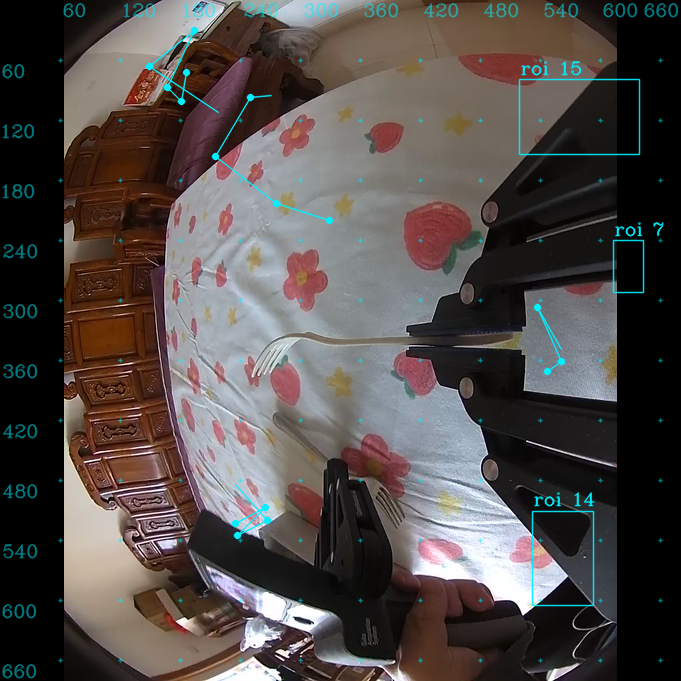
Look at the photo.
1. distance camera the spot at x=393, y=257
0.180 metres
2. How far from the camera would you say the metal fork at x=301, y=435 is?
0.263 metres
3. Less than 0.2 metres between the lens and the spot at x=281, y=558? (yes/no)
Yes
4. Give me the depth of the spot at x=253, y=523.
0.406 metres
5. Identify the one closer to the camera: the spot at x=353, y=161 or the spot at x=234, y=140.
The spot at x=353, y=161
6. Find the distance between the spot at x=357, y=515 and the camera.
0.121 metres
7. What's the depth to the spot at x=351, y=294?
0.204 metres
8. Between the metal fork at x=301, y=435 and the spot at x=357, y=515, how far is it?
0.154 metres
